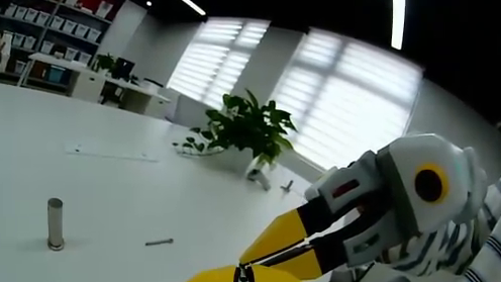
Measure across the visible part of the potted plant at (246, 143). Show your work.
Actual size ~ 37.8 cm
Edges: (212, 109), (267, 164)
Apparent size = sqrt((267 - 212)**2 + (164 - 109)**2) = 78 px
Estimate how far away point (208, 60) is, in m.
3.541
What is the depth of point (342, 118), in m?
2.253
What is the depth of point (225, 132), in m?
0.896
